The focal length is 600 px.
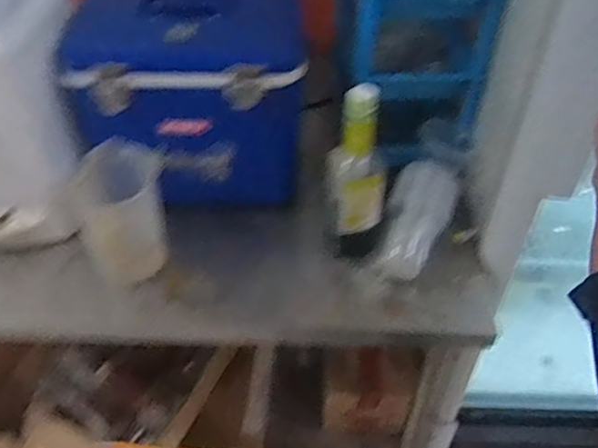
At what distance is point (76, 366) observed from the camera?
1089mm

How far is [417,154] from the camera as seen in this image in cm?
90.0

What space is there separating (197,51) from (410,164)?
37.5 cm

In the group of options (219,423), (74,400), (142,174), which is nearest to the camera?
(142,174)

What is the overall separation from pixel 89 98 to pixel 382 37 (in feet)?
1.479

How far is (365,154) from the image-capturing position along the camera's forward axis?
2.551 feet

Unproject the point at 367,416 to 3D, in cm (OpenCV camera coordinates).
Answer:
(14.8, 41.6, 131.4)

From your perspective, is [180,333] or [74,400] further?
[74,400]

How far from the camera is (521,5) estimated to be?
756mm

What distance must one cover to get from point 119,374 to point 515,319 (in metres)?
0.801

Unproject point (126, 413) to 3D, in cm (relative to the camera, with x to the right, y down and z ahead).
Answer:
(-30.8, 33.8, 108.8)

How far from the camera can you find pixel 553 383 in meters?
1.217

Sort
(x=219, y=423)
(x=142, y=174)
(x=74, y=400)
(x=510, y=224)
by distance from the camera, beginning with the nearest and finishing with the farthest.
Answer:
(x=142, y=174) → (x=510, y=224) → (x=74, y=400) → (x=219, y=423)

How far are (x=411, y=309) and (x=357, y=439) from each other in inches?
25.28

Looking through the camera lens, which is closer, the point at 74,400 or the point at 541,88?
the point at 541,88

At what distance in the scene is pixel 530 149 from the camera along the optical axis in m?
0.872

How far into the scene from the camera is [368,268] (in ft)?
2.826

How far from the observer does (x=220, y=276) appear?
84.4cm

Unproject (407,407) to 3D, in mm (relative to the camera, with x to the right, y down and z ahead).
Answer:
(222, 376, 1246)

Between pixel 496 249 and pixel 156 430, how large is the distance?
2.203 ft

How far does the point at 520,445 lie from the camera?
1.302m

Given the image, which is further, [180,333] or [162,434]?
[162,434]

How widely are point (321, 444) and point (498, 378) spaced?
1.349 feet
